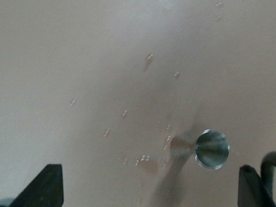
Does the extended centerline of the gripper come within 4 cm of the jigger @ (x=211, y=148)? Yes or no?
no
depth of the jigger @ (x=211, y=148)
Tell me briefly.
Close to 38.5 cm.
